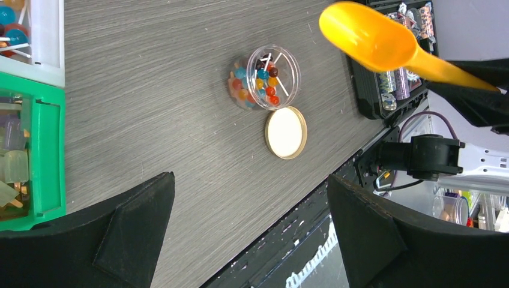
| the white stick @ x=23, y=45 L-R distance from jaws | 18.8 cm to the left. |
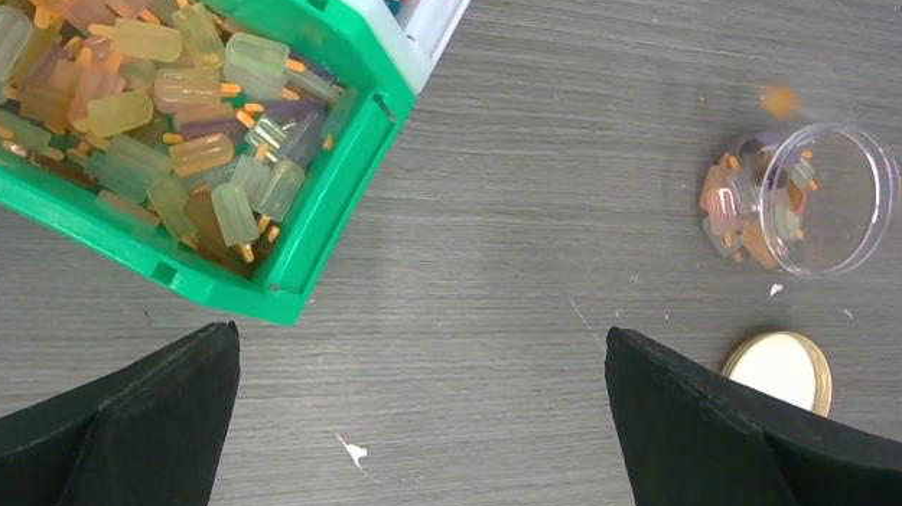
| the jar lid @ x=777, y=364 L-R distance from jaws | 22.3 cm to the right. |
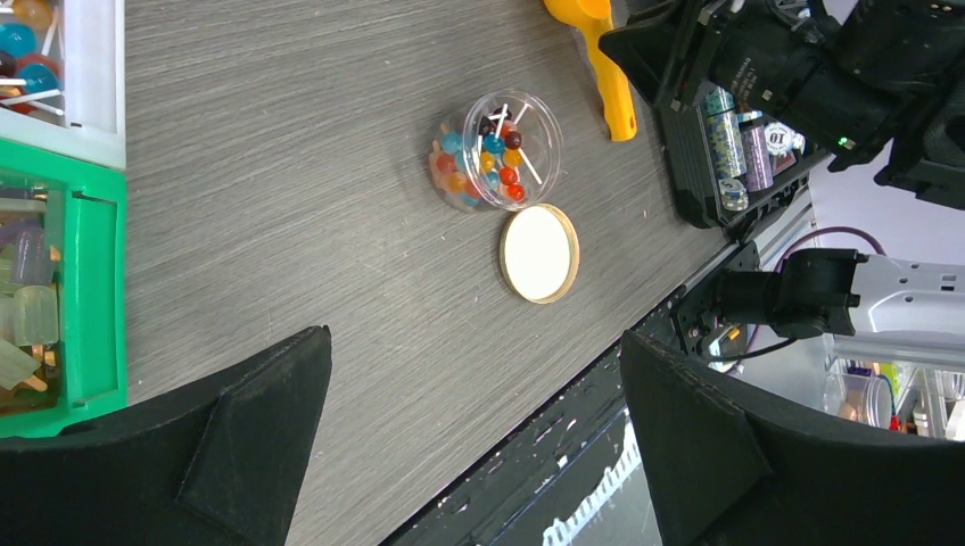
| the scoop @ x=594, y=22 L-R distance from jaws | 9.8 cm to the right. |
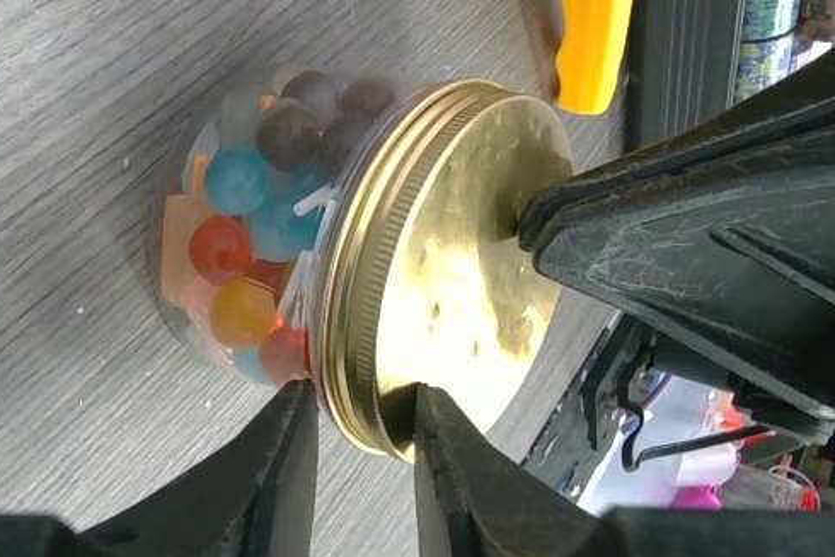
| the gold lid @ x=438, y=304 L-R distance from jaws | 1.5 cm to the right. |
